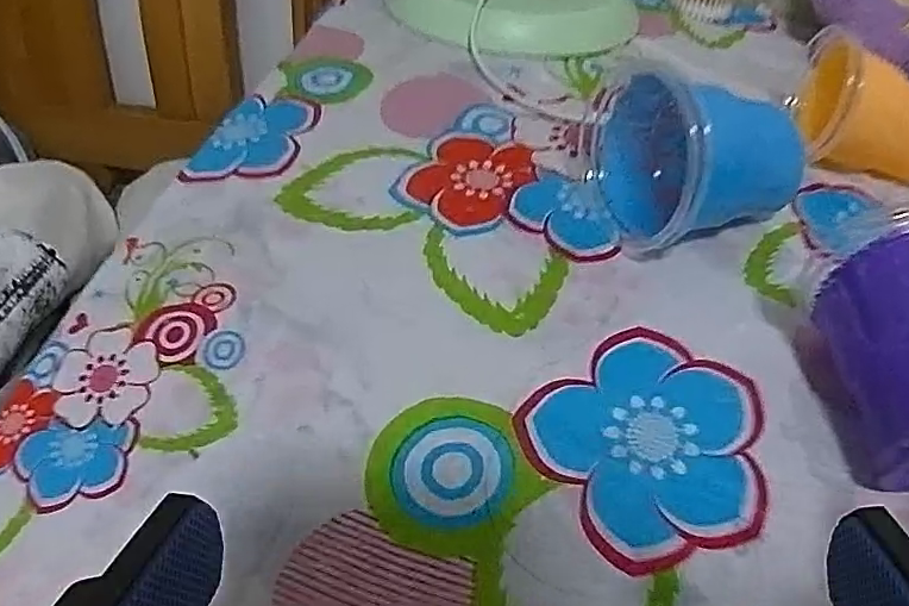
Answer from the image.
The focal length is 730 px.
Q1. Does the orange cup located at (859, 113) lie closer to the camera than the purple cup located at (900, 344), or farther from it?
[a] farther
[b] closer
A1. [a] farther

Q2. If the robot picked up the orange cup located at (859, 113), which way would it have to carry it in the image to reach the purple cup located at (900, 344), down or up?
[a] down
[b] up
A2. [a] down

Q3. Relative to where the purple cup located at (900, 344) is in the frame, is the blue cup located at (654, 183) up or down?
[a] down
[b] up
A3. [b] up

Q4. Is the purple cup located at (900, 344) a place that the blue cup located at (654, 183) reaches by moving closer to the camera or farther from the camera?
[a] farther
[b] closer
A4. [b] closer

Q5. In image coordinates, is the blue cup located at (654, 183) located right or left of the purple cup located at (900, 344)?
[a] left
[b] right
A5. [a] left

